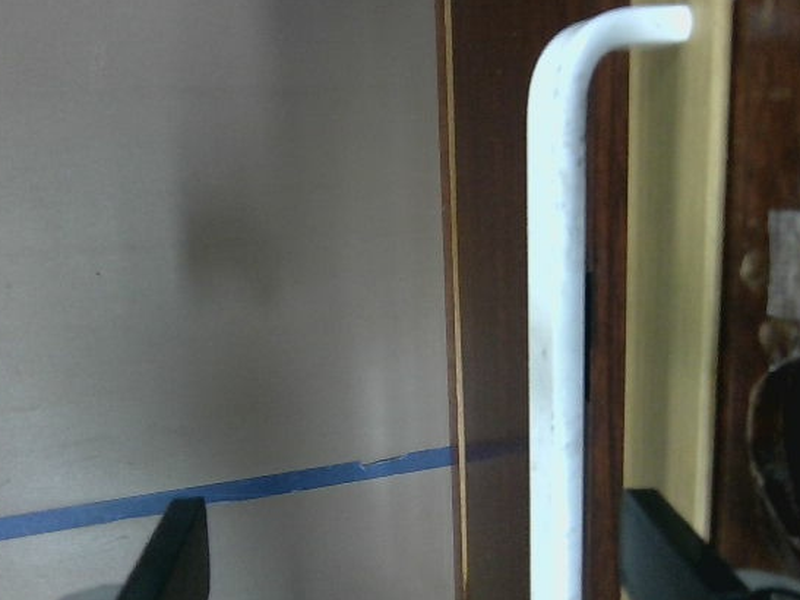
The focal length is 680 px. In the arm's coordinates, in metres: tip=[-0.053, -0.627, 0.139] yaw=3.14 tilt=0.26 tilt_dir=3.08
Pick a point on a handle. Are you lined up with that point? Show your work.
Handle: at (565, 66)
Spot straight below the gripper: (302, 358)
Error right in the image ≈ 0.030 m
Error up in the image ≈ 0.100 m
Image right, in the arm's axes = (cos(yaw), sin(yaw)) = (cos(3.14), sin(3.14)) = (-1.000, 0.002)
Image up, in the arm's axes = (-sin(yaw), cos(yaw)) = (-0.002, -1.000)
Move = error right × image right + error up × image up = 0.030 × (-1.000, 0.002) + 0.100 × (-0.002, -1.000) = (-0.030, -0.100) m
Goal = tip + move = (-0.053, -0.627) + (-0.030, -0.100) = (-0.083, -0.727) m
Distance to move = √((-0.030)² + (-0.100)²) = 0.104 m
Lined up (within 0.02 m)? 0.104 ≥ 0.02, so no
